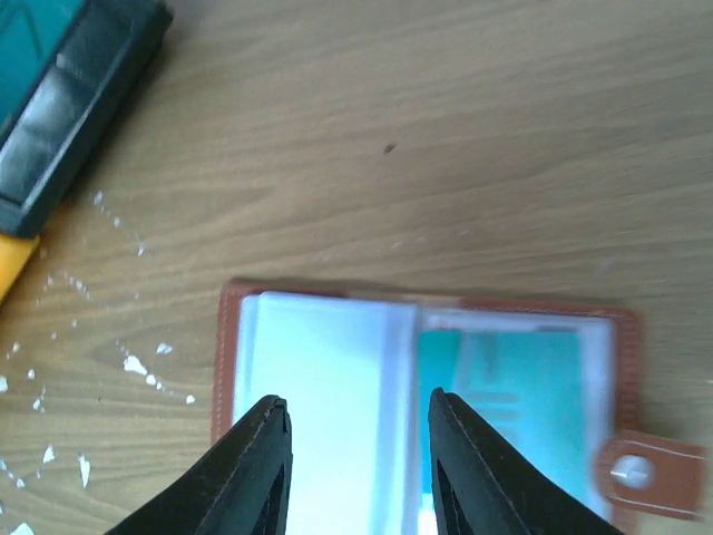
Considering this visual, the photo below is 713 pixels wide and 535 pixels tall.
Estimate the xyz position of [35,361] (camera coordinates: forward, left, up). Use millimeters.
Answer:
(225, 169, -48)

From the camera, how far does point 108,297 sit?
0.212 m

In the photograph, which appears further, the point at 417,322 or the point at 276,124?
the point at 276,124

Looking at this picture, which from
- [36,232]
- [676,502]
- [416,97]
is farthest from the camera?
[36,232]

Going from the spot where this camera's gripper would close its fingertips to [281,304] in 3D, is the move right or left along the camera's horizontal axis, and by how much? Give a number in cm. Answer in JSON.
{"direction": "left", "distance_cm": 3.2}

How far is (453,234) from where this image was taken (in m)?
0.164

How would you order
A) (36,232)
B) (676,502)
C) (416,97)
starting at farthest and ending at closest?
(36,232)
(416,97)
(676,502)

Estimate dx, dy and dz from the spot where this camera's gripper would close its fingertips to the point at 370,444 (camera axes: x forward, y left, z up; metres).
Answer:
(0.068, -0.004, -0.033)

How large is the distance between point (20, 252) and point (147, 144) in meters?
0.074

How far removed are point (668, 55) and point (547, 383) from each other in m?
0.118

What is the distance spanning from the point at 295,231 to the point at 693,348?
0.147 m

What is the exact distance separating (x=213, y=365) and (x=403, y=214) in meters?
0.106

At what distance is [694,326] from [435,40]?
0.137m

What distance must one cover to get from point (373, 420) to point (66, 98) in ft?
0.599

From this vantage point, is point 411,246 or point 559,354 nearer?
point 559,354

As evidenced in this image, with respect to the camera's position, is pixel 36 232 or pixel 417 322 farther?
pixel 36 232

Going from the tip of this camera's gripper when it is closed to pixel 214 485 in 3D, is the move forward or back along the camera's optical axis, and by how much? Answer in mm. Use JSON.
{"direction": "back", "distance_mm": 37}

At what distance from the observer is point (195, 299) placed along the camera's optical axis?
19.7 centimetres

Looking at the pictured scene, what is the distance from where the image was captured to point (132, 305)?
20.8cm

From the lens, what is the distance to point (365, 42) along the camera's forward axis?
0.180 m

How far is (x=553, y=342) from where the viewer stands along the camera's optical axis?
14.5 centimetres

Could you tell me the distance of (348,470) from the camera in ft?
0.558

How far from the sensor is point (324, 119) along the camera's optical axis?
0.183 meters

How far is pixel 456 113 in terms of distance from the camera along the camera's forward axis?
0.546 feet

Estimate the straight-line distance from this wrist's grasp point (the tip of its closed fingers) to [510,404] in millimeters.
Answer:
73

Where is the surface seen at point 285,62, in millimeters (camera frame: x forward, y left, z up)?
(190, 32, 91)

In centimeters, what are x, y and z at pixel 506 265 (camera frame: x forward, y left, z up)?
(15.8, -5.4, 0.1)
